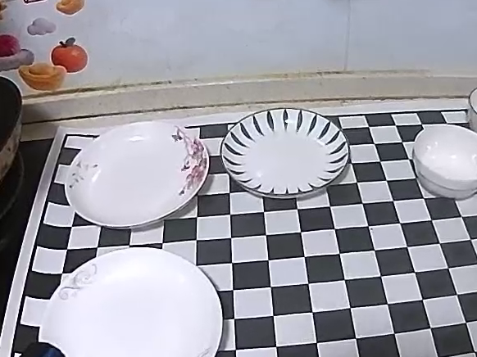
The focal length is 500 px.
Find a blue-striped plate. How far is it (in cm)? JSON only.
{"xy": [286, 155], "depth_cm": 75.4}
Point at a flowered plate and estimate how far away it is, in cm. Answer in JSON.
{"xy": [138, 174], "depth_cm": 73.4}
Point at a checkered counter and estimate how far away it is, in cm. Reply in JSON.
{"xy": [394, 296], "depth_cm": 58.6}
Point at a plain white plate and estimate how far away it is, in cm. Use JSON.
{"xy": [132, 331], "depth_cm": 55.6}
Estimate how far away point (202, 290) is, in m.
0.58
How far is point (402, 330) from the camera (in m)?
0.56
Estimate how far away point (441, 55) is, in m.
0.80
